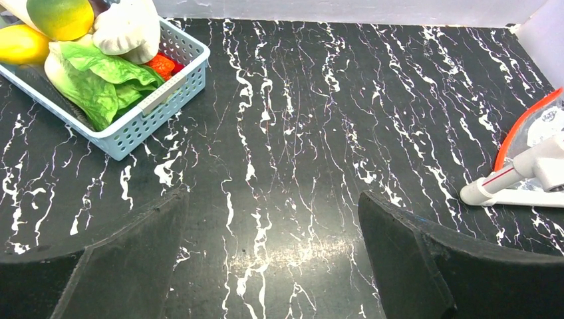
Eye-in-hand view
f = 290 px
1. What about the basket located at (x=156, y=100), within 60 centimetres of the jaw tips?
Yes
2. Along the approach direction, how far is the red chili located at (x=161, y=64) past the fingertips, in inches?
12.8 inches.
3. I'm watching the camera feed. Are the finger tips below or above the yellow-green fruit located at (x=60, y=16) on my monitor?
In the photo, the finger tips are below the yellow-green fruit located at (x=60, y=16).
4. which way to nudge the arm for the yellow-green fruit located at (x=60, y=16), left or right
Looks like left.
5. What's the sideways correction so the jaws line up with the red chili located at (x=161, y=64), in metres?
0.180 metres to the left, approximately.
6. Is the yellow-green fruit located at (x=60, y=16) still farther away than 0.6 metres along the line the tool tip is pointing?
No
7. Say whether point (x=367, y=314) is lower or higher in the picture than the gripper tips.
Point (x=367, y=314) is lower in the picture.
